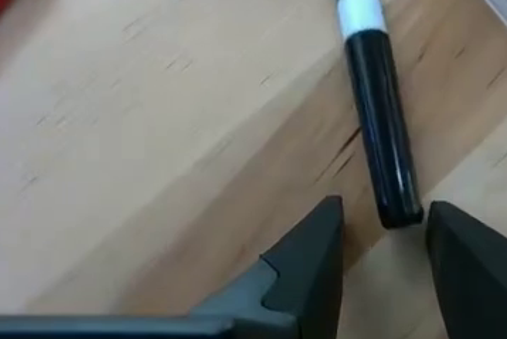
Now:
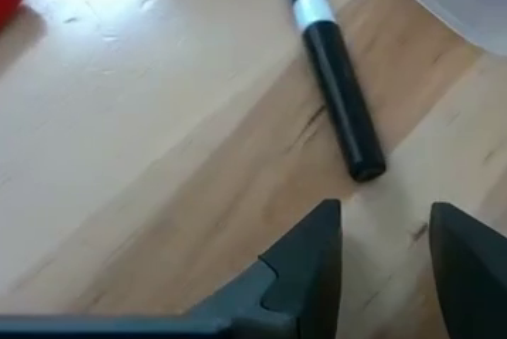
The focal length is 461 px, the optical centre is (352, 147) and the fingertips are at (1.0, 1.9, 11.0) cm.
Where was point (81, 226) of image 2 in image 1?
[104, 242]
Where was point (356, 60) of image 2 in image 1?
[403, 72]
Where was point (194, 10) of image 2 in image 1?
out of view
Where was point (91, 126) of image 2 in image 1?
[112, 130]
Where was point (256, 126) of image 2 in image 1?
[287, 145]
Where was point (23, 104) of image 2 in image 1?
[41, 94]
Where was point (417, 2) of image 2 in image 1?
[484, 1]
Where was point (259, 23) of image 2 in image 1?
[303, 9]
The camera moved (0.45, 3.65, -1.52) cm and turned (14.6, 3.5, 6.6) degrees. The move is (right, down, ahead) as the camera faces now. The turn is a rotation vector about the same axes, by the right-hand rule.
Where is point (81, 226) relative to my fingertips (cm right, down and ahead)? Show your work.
Match in image 1: (104, 242)
Lens distortion: small
Corrected for the turn = (104, 242) rotated by (-14.6, -3.5, -6.6) degrees = (60, 416)
Parallax in y = 416 - 226 = 190 px
Pixels from centre = 416 - 147 = 269 px
Depth = (focal length * move down - pixels from centre * move ahead) / parallax = (461 * 3.65 - 269 * (-1.52)) / 190 = (1682.65 - (-408.88)) / 190 = 2091.53 / 190 = 11.0 cm
Right of the camera = (x - centre x) * depth / focal length = (81 - 352) * 11.0 / 461 = -6.5 cm
Down from the camera = (y - centre y) * depth / focal length = (226 - 147) * 11.0 / 461 = 1.9 cm
Offset = (right, down, depth) - fingertips = (-6.5, 1.9, 11.0) - (1.0, 1.9, 11.0) = (-7.5, 0.0, 0.0) cm
Between the fingers? no
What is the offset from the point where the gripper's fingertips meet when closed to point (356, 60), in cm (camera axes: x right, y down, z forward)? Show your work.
Match in image 1: (403, 72)
Lens distortion: small
Corrected for the turn = (403, 72) rotated by (-14.6, -3.5, -6.6) degrees = (372, 186)
Parallax in y = 186 - 60 = 126 px
Pixels from centre = 186 - 147 = 39 px
Depth = (focal length * move down - pixels from centre * move ahead) / parallax = (461 * 3.65 - 39 * (-1.52)) / 126 = (1682.65 - (-59.28)) / 126 = 1741.93 / 126 = 13.8 cm
Right of the camera = (x - centre x) * depth / focal length = (356 - 352) * 13.8 / 461 = 0.1 cm
Down from the camera = (y - centre y) * depth / focal length = (60 - 147) * 13.8 / 461 = -2.6 cm
Offset = (right, down, depth) - fingertips = (0.1, -2.6, 13.8) - (1.0, 1.9, 11.0) = (-0.9, -4.5, 2.8) cm
Between the fingers? no
